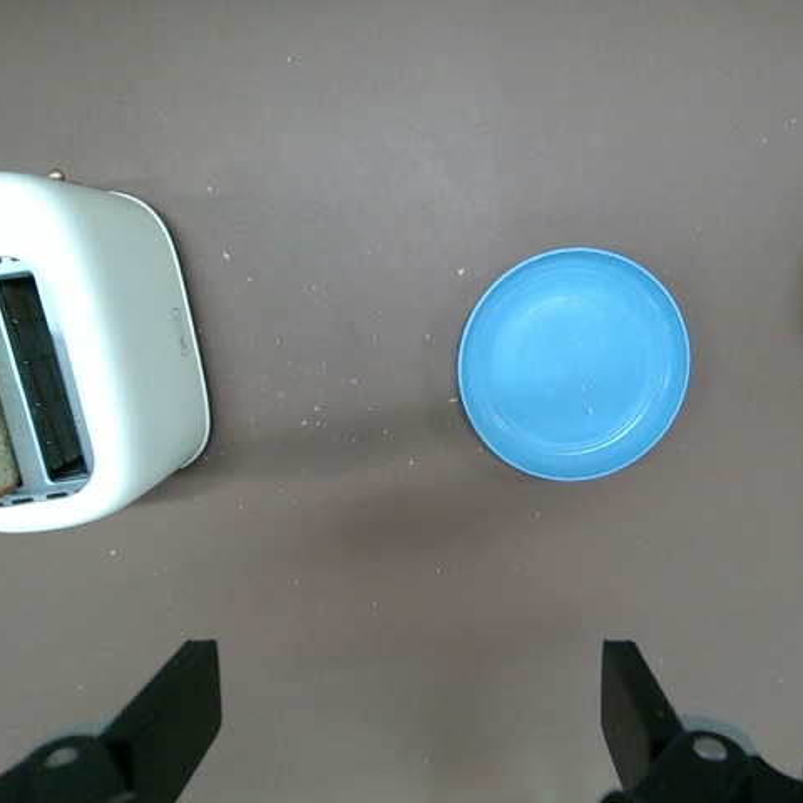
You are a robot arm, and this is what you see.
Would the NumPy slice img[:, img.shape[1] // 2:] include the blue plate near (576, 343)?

yes

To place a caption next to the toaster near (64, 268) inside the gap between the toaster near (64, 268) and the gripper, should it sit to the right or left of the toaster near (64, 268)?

right

